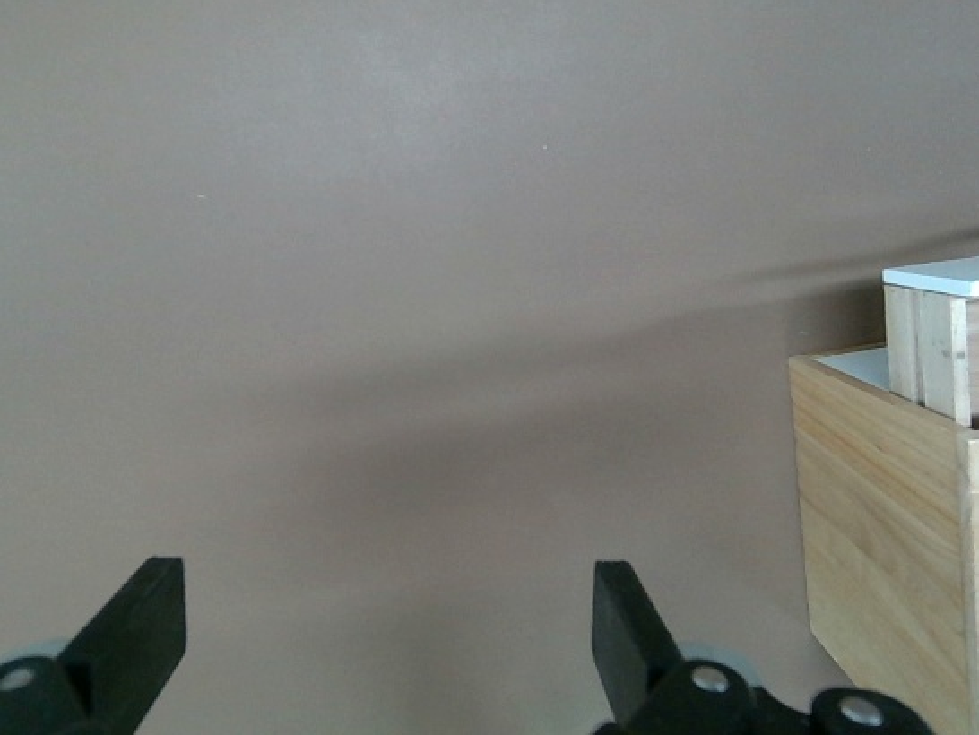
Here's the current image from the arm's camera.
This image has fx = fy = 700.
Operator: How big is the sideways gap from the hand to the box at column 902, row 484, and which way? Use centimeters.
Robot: 31.1 centimetres to the right
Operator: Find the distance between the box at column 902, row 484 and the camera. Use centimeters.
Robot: Around 44.5 centimetres
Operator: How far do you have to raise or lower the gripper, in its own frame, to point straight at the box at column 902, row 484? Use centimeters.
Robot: 7.4 centimetres down
